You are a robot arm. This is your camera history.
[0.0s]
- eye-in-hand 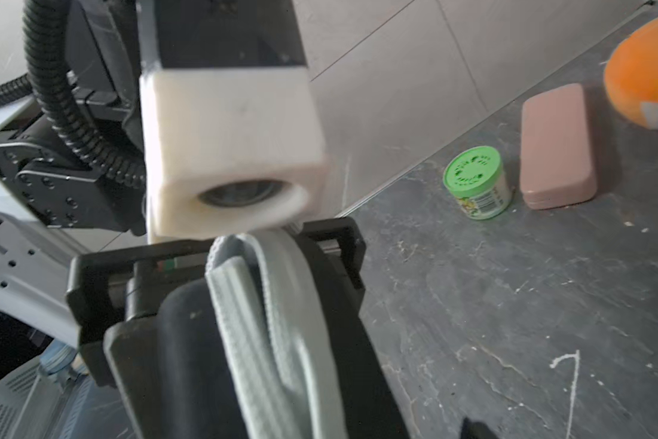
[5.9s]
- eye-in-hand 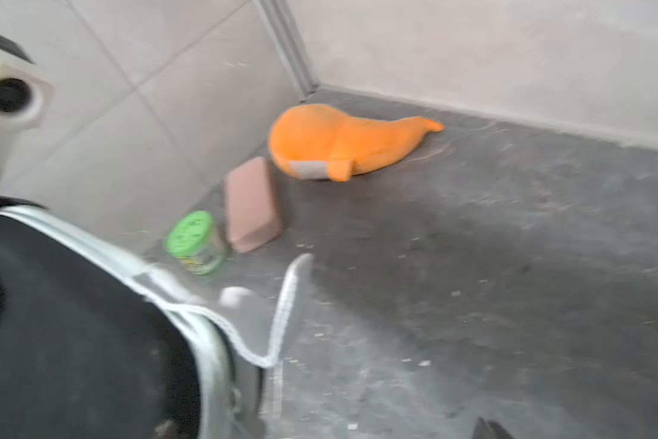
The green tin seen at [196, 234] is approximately 3.0 inches in width.
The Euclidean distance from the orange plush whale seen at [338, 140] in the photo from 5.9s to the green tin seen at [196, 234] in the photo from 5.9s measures 8.4 inches.
